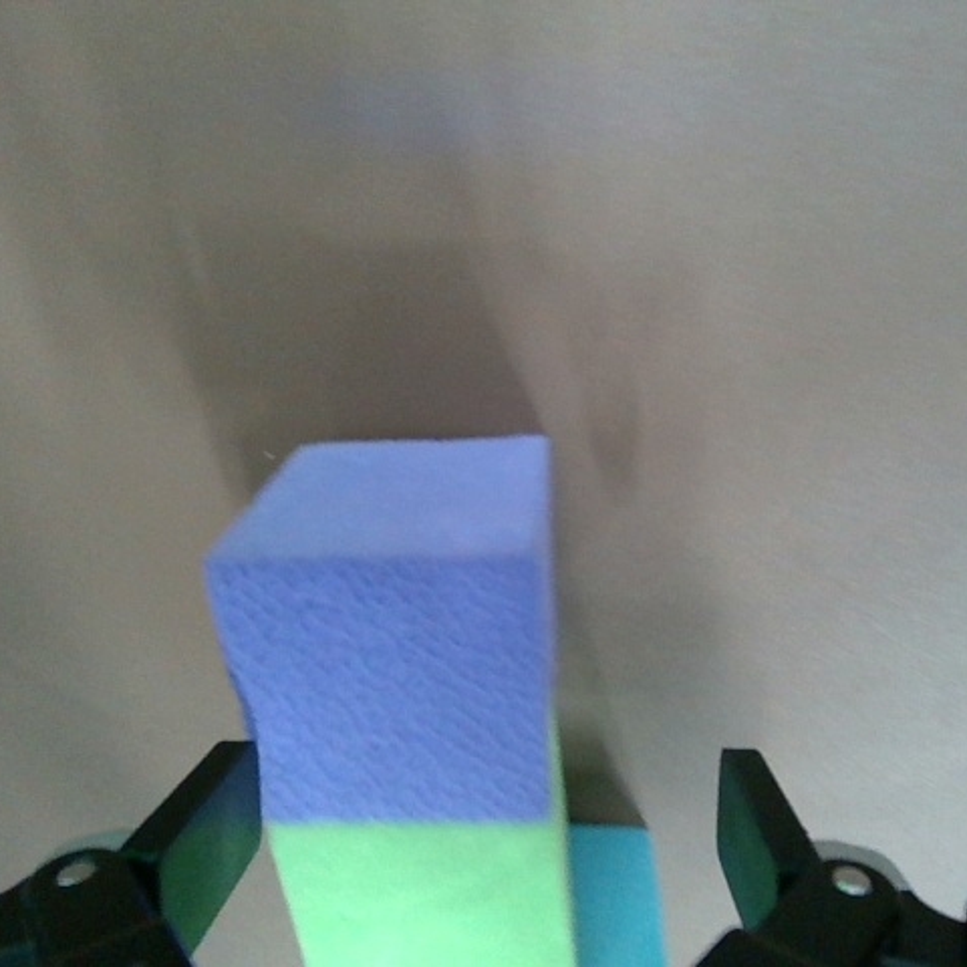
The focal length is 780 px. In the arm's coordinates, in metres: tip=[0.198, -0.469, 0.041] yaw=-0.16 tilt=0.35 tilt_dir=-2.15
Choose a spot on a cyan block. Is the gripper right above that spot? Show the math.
Cyan block: at (621, 905)
Going straight down, the gripper lands at: (491, 787)
Gap right in the picture ~ 0.028 m
Gap up in the picture ~ -0.083 m
Picture right, in the arm's axes = (cos(yaw), sin(yaw)) = (cos(-0.16), sin(-0.16)) = (0.987, -0.159)
Picture up, in the arm's axes = (-sin(yaw), cos(yaw)) = (0.159, 0.987)
Move = gap right * picture right + gap up * picture up = 0.028 * (0.987, -0.159) + (-0.083) * (0.159, 0.987) = (0.014, -0.086) m
New position = tip + move = (0.198, -0.469) + (0.014, -0.086) = (0.212, -0.555) m
Distance to move = sqrt(0.014**2 + (-0.086)**2) = 0.087 m
Lined up (within 0.02 m)? 0.087 >= 0.02, so no
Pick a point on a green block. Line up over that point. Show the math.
Green block: at (424, 887)
Going straight down, the gripper lands at: (491, 787)
Gap right in the picture ~ -0.012 m
Gap up in the picture ~ -0.018 m
Picture right, in the arm's axes = (cos(yaw), sin(yaw)) = (cos(-0.16), sin(-0.16)) = (0.987, -0.159)
Picture up, in the arm's axes = (-sin(yaw), cos(yaw)) = (0.159, 0.987)
Move = gap right * picture right + gap up * picture up = -0.012 * (0.987, -0.159) + (-0.018) * (0.159, 0.987) = (-0.015, -0.016) m
New position = tip + move = (0.198, -0.469) + (-0.015, -0.016) = (0.183, -0.485) m
Distance to move = sqrt((-0.015)**2 + (-0.016)**2) = 0.022 m
Lined up before the move (within 0.02 m)? 0.022 >= 0.02, so no
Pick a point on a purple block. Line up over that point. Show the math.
Purple block: at (393, 607)
Going straight down, the gripper lands at: (491, 787)
Gap right in the picture ~ -0.013 m
Gap up in the picture ~ 0.050 m
Picture right, in the arm's axes = (cos(yaw), sin(yaw)) = (cos(-0.16), sin(-0.16)) = (0.987, -0.159)
Picture up, in the arm's axes = (-sin(yaw), cos(yaw)) = (0.159, 0.987)
Move = gap right * picture right + gap up * picture up = -0.013 * (0.987, -0.159) + 0.050 * (0.159, 0.987) = (-0.005, 0.051) m
New position = tip + move = (0.198, -0.469) + (-0.005, 0.051) = (0.193, -0.418) m
Distance to move = sqrt((-0.005)**2 + 0.051**2) = 0.051 m
Lined up before the move (within 0.02 m)? 0.051 >= 0.02, so no
